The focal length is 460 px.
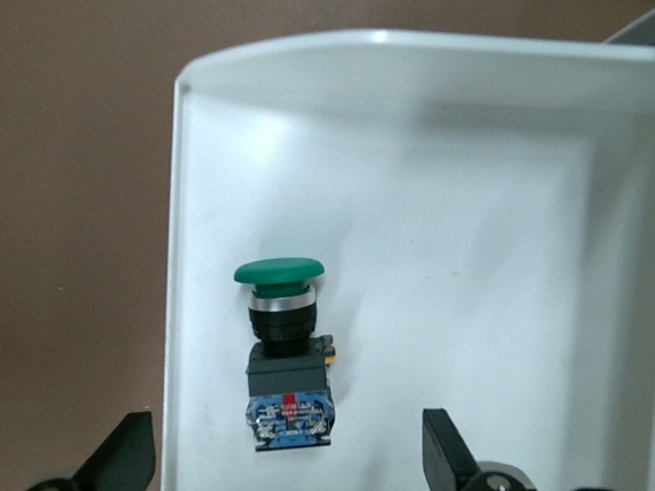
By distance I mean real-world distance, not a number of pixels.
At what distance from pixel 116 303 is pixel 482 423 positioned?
0.231m

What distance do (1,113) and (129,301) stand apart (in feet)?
0.467

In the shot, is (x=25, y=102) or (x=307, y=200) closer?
(x=307, y=200)

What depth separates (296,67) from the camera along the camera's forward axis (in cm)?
20.2

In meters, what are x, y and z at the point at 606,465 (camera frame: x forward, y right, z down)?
(0.238, 0.146, 0.115)

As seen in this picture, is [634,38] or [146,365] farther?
[146,365]

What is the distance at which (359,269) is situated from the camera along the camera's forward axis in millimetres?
228

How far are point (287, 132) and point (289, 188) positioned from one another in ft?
0.088

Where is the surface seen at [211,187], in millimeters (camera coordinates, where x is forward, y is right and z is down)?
(221, -56, -28)

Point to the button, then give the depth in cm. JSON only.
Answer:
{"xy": [282, 322], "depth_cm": 18.9}

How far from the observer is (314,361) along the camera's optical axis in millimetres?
193

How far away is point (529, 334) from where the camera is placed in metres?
0.235

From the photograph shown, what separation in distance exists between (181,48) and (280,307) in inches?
7.63

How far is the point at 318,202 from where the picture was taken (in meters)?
0.225

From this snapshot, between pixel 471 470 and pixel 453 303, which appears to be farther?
pixel 453 303

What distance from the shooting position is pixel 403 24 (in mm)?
295

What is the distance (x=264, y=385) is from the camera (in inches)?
7.65

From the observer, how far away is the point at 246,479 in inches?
9.01
